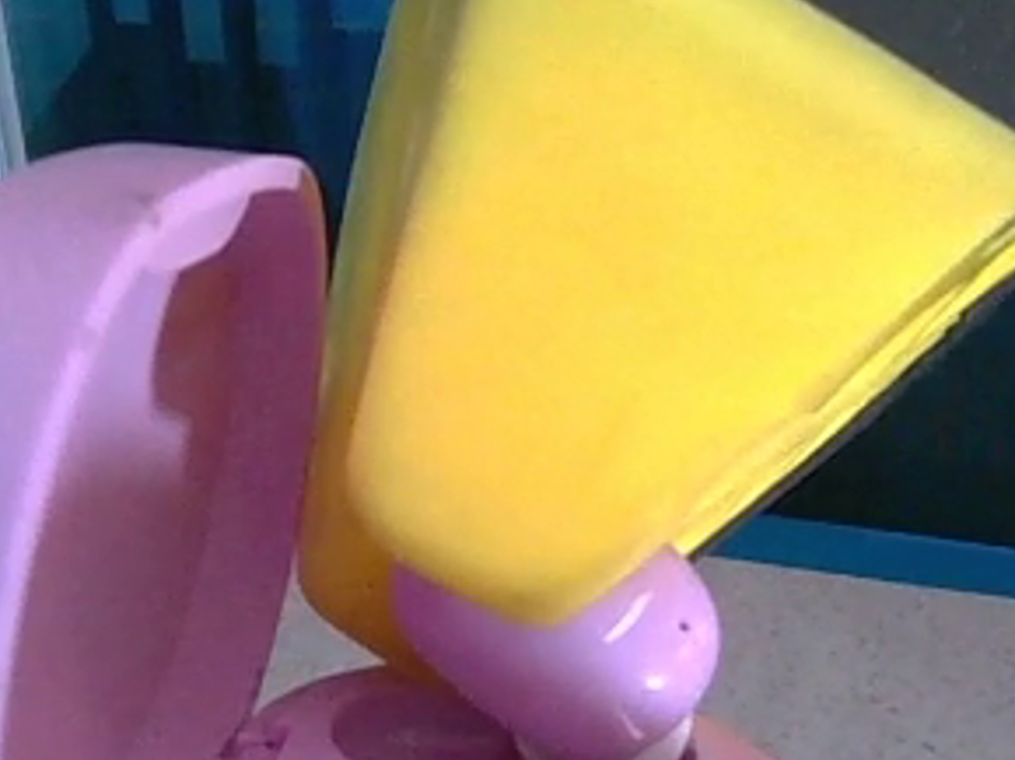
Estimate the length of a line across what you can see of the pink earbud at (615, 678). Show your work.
Real size ≈ 1.6 cm
Edges: (454, 689), (716, 672)
Size in the image = √((716 - 454)² + (689 - 672)²) = 263 px
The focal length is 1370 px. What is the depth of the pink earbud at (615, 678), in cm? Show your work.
Distance from the camera = focal length × real size / size in the image = 1370 × 1.6 / 263 = 8.3 cm
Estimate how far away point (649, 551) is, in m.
0.076
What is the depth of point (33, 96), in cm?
76.1
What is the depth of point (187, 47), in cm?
71.8
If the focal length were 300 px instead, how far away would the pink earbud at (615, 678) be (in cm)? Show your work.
Distance from the camera = focal length × real size / size in the image = 300 × 1.6 / 263 = 1.8 cm
